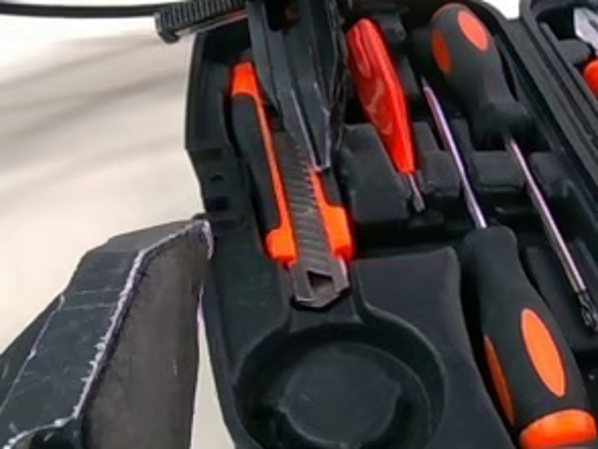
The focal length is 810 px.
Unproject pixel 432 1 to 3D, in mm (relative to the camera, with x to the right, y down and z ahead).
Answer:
(62, -103, 366)

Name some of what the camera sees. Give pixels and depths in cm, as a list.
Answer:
- utility knife (308, 232): 26.8 cm

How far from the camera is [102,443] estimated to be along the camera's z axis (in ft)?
0.208

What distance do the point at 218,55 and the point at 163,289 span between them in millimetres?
277

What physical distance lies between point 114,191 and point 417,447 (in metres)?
0.168

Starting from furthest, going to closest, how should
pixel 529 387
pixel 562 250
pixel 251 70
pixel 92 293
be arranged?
pixel 251 70 → pixel 562 250 → pixel 529 387 → pixel 92 293

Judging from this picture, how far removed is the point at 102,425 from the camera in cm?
6.4

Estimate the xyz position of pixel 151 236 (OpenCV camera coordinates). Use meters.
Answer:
(-0.016, 0.001, 0.090)

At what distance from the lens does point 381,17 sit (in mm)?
364

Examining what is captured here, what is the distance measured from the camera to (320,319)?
9.64 inches

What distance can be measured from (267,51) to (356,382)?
5.05 inches

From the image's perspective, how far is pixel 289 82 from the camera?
0.292 meters

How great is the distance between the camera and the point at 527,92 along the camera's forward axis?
0.325 meters

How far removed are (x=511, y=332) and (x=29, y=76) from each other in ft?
0.866

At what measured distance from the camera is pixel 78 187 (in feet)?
1.080

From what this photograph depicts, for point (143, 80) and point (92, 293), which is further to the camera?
point (143, 80)

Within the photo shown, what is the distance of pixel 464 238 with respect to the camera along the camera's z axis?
0.862ft

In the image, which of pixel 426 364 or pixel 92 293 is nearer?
pixel 92 293
